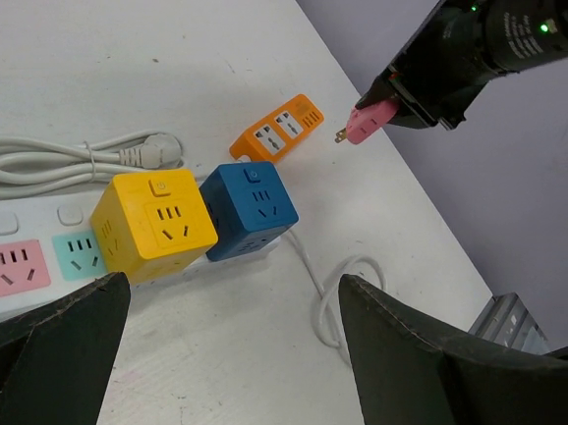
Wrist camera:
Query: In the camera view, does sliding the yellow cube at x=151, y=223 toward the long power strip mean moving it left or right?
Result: left
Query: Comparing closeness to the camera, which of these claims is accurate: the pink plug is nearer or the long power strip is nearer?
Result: the long power strip is nearer
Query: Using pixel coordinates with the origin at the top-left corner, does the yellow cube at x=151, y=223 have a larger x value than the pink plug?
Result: no
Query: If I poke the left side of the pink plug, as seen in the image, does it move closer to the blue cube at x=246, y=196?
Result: no
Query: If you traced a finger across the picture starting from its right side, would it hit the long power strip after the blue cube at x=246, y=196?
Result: yes
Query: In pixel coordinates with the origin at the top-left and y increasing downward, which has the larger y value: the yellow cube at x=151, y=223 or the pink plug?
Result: the yellow cube
